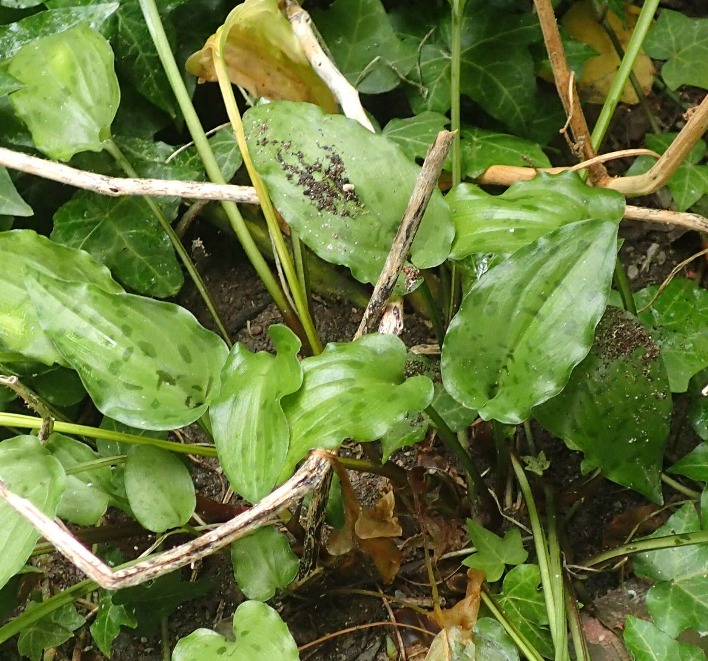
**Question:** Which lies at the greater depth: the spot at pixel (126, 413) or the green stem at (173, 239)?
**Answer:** The green stem at (173, 239) is more distant.

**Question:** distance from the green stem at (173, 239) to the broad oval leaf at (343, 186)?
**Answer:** roughly 124 mm

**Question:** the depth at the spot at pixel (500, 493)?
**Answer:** The spot at pixel (500, 493) sits about 499 mm away.

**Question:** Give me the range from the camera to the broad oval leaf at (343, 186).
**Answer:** The depth is 396 mm.

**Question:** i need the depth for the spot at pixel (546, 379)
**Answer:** Around 366 mm.

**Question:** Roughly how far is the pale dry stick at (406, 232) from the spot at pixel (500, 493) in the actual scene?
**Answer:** My estimate is 193 mm.

